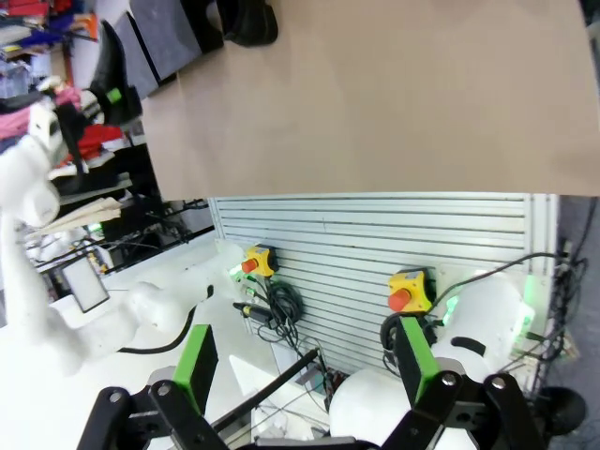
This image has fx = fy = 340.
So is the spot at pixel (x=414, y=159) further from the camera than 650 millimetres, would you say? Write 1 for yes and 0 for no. 0
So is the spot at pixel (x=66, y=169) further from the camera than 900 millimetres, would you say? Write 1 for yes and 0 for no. 1
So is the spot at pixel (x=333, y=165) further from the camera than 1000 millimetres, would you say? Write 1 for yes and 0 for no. 0
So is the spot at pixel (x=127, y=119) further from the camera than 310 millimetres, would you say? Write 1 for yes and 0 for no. 1
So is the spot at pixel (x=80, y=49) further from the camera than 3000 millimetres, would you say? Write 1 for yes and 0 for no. 1
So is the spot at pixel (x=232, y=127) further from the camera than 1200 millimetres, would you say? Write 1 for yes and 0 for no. 0
